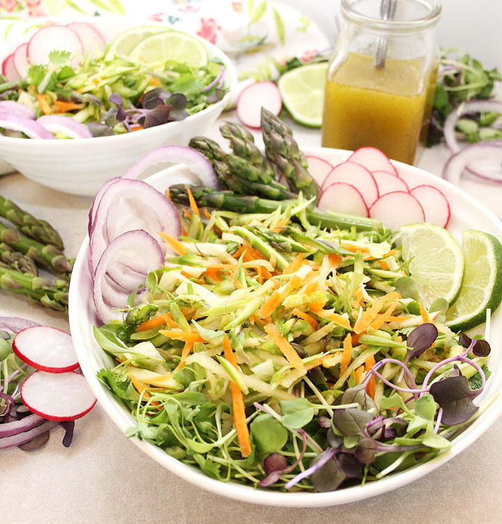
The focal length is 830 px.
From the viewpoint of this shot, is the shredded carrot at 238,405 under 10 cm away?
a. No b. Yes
a
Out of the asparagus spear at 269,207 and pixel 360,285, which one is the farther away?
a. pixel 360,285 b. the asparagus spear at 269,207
b
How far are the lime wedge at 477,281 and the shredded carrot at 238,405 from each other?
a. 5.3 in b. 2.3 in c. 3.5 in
a
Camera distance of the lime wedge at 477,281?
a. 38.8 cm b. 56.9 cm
a
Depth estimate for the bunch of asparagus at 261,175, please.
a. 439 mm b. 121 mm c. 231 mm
a
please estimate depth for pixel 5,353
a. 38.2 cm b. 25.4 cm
a
